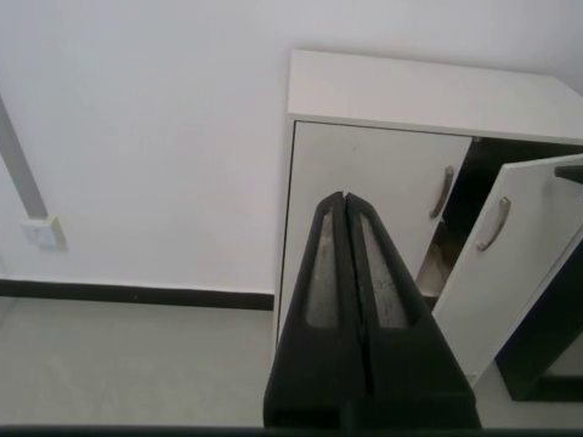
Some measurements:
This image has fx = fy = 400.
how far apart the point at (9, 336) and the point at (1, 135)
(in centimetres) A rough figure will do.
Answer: 56 centimetres.
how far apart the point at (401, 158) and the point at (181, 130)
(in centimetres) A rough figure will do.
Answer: 49 centimetres.
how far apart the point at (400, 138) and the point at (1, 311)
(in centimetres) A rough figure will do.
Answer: 117 centimetres.
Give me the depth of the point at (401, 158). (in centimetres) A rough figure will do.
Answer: 55 centimetres.
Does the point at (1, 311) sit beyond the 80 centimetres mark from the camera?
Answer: Yes.
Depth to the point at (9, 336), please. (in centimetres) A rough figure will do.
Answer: 108 centimetres.
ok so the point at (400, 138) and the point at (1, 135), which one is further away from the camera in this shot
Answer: The point at (1, 135).
